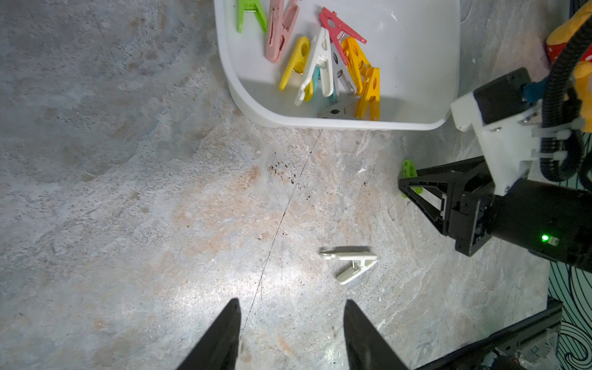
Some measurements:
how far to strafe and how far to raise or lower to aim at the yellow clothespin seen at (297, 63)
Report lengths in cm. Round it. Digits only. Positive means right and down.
[1, -10]

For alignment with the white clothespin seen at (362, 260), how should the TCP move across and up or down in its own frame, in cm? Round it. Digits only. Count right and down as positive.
[9, 10]

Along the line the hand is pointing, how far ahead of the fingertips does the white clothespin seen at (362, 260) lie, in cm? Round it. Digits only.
13

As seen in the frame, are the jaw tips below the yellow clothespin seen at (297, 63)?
yes

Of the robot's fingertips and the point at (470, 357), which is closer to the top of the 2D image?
the robot's fingertips

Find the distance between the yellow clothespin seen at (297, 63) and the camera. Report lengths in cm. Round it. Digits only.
21

